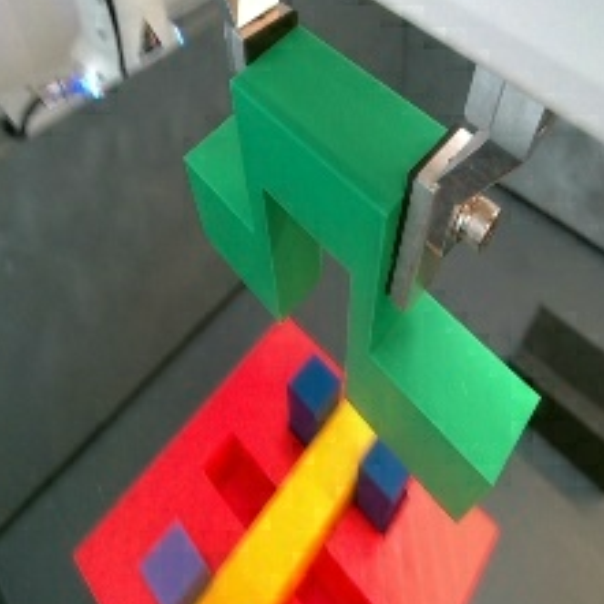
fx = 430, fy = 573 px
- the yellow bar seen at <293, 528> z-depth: 30.4 cm
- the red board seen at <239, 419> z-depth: 37.4 cm
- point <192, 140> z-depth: 47.4 cm
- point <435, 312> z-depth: 16.3 cm
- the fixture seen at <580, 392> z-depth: 43.6 cm
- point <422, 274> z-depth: 12.7 cm
